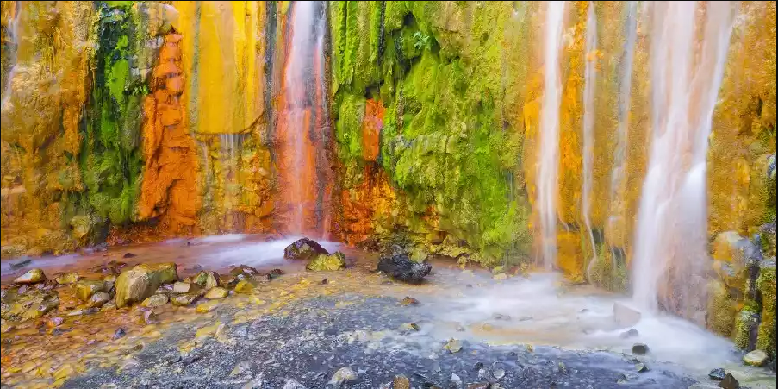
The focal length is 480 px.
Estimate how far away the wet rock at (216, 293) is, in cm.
678.9
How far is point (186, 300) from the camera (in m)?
6.523
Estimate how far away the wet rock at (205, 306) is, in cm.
631.2
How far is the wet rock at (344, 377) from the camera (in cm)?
418.0
